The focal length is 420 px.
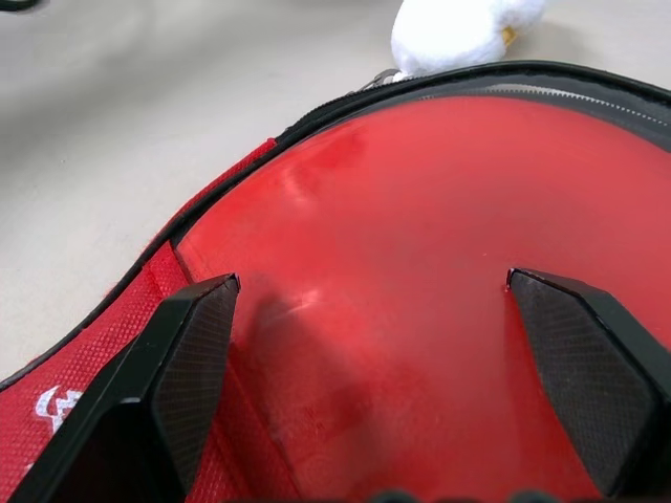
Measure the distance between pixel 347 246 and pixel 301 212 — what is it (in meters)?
0.019

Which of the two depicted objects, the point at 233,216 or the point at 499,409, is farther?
the point at 233,216

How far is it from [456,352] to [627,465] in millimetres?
39

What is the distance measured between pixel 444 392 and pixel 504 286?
0.103 feet

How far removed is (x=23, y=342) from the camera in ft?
0.493

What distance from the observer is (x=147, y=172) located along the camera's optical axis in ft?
0.630

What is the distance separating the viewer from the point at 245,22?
0.819ft

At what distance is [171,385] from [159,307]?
0.018m

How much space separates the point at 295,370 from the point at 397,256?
4.0 centimetres

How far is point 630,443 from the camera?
0.063m

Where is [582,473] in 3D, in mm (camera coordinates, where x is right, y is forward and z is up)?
(51, 83, -45)

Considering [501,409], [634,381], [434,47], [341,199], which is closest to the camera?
[634,381]

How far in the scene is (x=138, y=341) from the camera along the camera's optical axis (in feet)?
0.224

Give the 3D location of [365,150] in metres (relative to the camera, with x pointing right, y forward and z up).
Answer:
(0.012, 0.135, 0.033)

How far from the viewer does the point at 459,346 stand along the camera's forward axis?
98 millimetres

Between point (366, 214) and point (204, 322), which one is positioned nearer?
point (204, 322)

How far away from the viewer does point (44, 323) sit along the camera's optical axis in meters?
0.154

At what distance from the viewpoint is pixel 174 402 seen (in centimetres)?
6.5

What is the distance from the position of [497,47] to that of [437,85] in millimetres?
32

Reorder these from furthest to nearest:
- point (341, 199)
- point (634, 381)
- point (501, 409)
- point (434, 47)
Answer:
1. point (434, 47)
2. point (341, 199)
3. point (501, 409)
4. point (634, 381)

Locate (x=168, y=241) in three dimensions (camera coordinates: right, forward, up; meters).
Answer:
(-0.051, 0.131, 0.003)

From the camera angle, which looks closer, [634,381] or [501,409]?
[634,381]

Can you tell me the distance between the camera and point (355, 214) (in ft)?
0.400
